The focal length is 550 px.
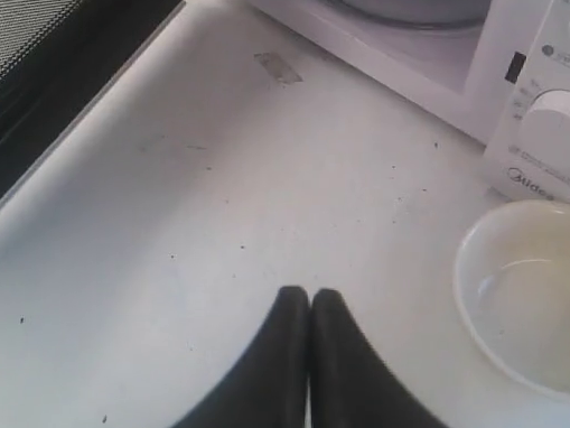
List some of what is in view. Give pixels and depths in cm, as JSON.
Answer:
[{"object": "bowl", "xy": [563, 297], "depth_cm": 37.3}]

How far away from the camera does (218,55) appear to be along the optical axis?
52.0cm

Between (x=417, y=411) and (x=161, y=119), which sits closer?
(x=417, y=411)

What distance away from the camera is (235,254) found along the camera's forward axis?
0.409 m

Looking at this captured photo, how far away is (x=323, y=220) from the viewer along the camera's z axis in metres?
0.420

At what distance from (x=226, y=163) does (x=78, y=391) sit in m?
0.194

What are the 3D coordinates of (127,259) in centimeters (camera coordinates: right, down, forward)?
(-11.5, 3.3, 41.3)

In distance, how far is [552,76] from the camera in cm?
29.9

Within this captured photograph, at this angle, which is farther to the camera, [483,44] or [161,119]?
[161,119]

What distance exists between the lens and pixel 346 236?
412 mm

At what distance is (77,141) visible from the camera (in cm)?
47.1

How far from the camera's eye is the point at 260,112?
479 millimetres

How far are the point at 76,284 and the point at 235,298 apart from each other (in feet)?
0.374

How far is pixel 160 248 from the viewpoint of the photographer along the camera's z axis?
41.5cm

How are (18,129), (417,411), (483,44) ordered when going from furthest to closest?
(18,129) > (483,44) > (417,411)

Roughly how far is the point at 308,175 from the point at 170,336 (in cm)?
15.9

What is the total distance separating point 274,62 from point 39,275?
0.881 ft

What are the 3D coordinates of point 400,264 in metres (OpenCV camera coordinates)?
(0.083, 0.037, 0.398)
